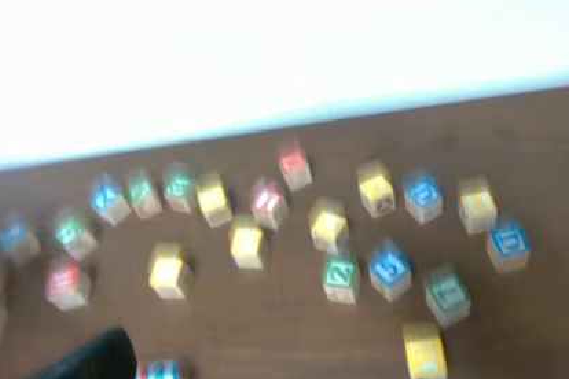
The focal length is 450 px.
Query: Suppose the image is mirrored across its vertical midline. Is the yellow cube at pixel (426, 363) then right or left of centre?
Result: Left.
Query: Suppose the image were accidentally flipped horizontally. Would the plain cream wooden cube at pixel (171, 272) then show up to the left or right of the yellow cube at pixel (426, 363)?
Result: Right.
